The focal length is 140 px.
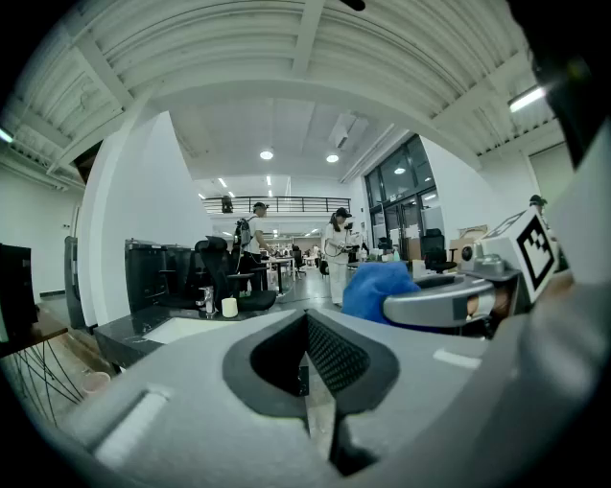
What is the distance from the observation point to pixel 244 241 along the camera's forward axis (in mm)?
1973

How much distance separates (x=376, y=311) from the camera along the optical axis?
130mm

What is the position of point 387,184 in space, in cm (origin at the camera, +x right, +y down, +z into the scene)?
(335.8, -241.6, 517.0)

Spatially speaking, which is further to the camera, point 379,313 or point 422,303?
point 379,313

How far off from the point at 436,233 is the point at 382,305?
331.2 cm

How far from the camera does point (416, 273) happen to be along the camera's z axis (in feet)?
10.937

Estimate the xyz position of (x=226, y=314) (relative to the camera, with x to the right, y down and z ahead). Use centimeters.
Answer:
(-44.8, 40.8, 72.3)

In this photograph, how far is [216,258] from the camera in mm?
1403

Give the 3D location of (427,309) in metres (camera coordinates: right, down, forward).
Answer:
(0.100, 0.054, 0.093)

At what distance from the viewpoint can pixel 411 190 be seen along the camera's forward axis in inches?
161.42

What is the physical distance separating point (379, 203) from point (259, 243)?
5.442m

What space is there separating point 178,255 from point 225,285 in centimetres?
108.5

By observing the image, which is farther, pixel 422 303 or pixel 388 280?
pixel 388 280

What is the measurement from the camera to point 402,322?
0.354 feet

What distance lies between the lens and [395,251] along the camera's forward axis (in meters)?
1.716

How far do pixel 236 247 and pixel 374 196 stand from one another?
6.173 meters

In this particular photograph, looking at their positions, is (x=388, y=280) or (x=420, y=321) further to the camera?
(x=388, y=280)

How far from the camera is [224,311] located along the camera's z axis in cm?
72.4

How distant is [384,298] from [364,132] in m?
6.475

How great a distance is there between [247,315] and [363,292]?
803 millimetres

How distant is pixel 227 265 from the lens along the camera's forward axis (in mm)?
1552
